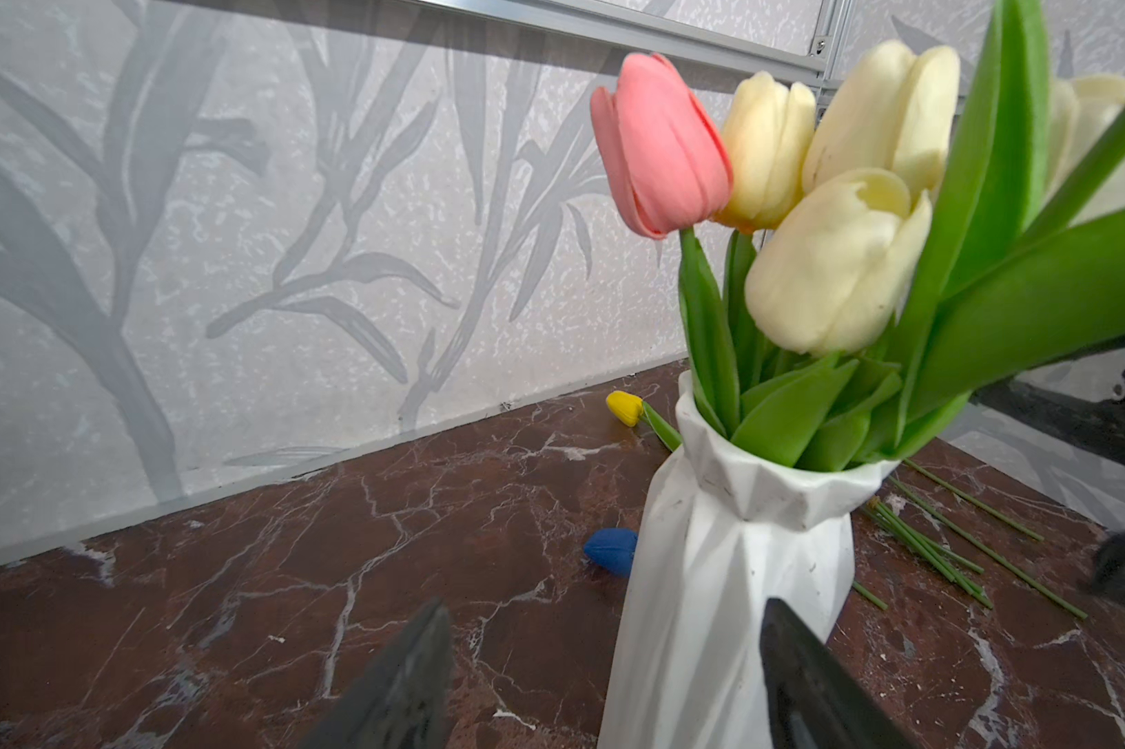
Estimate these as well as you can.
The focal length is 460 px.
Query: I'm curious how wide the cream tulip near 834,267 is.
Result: Approximately 1.3 inches
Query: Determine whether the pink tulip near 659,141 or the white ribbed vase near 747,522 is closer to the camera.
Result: The pink tulip
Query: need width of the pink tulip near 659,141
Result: Approximately 1.2 inches
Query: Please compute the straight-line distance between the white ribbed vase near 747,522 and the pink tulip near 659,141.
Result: Approximately 4.2 inches
